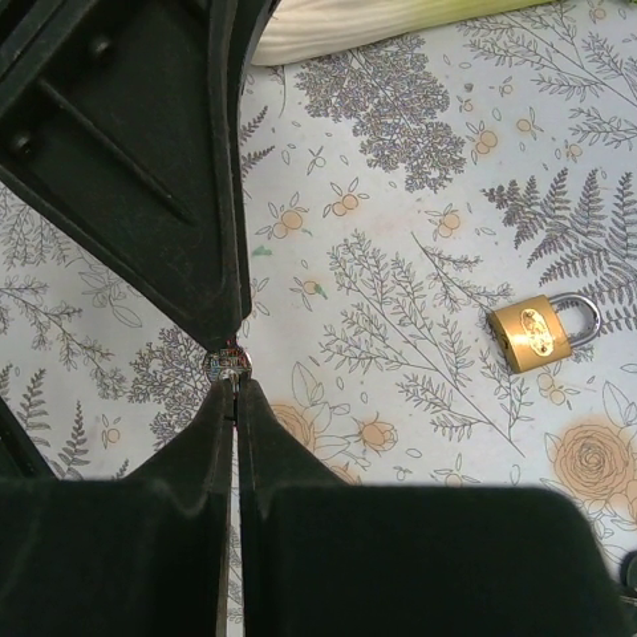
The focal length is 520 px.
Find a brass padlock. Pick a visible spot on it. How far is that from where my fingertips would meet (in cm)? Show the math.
Where the fingertips would meet: at (237, 391), depth ≈ 14.9 cm
Brass padlock: at (528, 331), depth ≈ 28.2 cm
Ahead = object depth - fingertip depth = 28.2 - 14.9 = 13.3 cm
Right of the fingertips ≈ 15.7 cm
Down from the fingertips ≈ -1.5 cm
Total distance = √(ahead² + right² + down²) = √(13.3² + 15.7² + (-1.5)²) = 20.6 cm
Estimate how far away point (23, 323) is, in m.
0.304
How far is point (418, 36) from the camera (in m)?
0.333
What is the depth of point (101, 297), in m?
0.306
